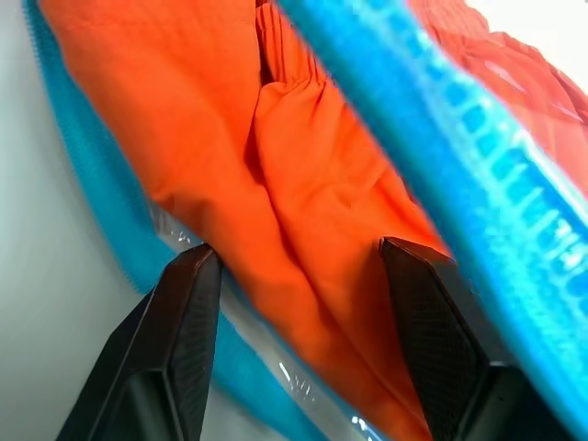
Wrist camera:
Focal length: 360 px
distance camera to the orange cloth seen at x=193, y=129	88 mm
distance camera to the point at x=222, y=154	91 mm
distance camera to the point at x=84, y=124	93 mm
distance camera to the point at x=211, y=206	86 mm
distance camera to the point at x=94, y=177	93 mm
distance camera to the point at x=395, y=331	91 mm
